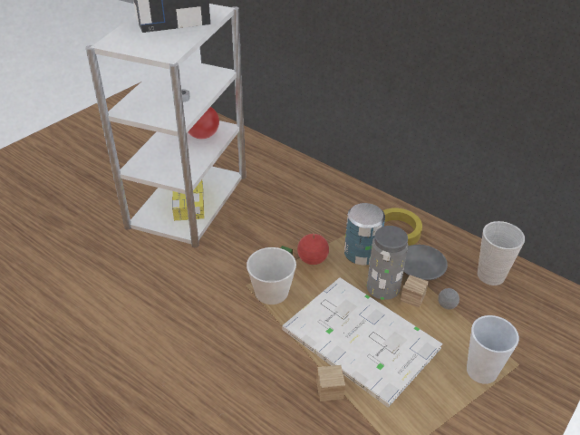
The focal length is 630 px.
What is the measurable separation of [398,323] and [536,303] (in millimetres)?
291

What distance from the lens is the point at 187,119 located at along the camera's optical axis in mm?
1168

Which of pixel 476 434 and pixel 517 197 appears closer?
pixel 476 434

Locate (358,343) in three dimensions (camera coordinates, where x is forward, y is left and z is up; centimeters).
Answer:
(111.1, -12.2, -22.3)

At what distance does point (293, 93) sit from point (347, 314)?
845 mm

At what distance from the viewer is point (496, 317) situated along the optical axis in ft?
3.412

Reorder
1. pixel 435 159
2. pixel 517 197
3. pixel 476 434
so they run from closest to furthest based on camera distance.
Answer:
pixel 476 434 → pixel 517 197 → pixel 435 159

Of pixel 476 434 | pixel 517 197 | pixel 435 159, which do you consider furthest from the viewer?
pixel 435 159

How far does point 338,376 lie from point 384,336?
14.0 centimetres

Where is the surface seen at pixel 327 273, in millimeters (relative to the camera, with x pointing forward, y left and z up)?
(1257, -75, -112)

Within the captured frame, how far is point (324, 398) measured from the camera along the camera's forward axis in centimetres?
103.1

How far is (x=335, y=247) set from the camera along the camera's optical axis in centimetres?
131.2

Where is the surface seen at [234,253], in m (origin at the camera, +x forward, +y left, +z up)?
(1.299, 0.114, -0.073)

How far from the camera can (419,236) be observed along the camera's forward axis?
4.338 feet

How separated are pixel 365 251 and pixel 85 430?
0.589 m

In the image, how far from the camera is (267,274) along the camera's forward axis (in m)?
1.229

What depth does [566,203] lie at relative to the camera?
4.652 feet

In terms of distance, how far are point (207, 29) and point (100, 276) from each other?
515mm

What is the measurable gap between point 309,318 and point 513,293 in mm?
413

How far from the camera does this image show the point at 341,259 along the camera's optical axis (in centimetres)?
128.6

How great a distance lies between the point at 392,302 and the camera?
3.937 ft

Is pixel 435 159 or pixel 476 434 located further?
pixel 435 159
